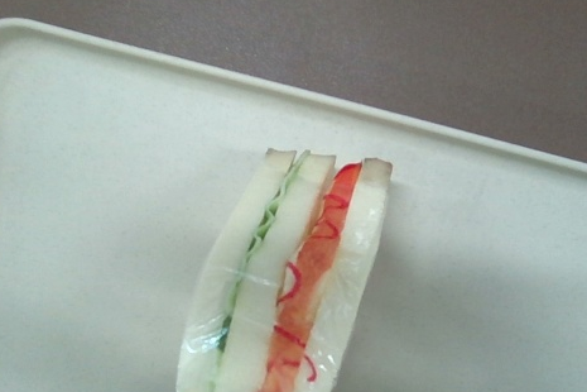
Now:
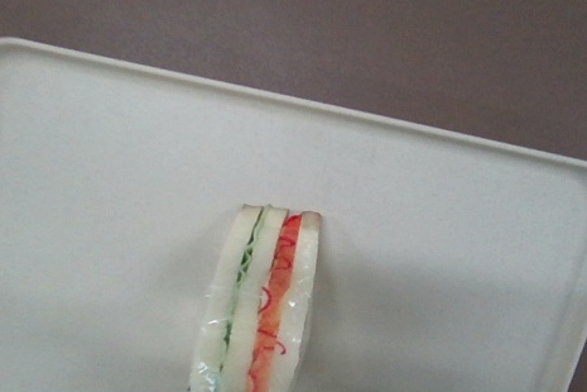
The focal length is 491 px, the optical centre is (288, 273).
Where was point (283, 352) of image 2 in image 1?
moved
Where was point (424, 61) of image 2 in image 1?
[561, 68]
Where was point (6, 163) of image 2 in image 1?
[10, 177]
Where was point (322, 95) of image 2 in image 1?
[418, 108]
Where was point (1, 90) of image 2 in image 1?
[7, 85]
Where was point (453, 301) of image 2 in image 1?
[569, 382]
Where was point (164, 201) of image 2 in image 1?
[204, 235]
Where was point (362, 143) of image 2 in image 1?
[467, 174]
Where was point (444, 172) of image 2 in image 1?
[574, 217]
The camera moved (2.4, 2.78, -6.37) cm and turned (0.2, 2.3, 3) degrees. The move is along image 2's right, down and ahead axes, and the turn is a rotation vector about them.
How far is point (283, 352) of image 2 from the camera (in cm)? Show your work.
In image 1: it moved, so can't triangulate
Depth by eye ≈ 22.0 cm
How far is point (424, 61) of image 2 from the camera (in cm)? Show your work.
In image 1: (561, 68)
Lens distortion: small
Without the rotation = (561, 68) rotated by (-0.2, -2.3, -3) degrees = (525, 61)
Parallax in x = 525 - 424 = 101 px
Pixels from centre = 525 - 288 = 237 px
Depth = (focal length * move right - pixels from centre * move ahead) / parallax = (491 * 2.4 - 237 * (-6.37)) / 101 = (1178.4 - (-1509.69)) / 101 = 2688.09 / 101 = 26.6 cm
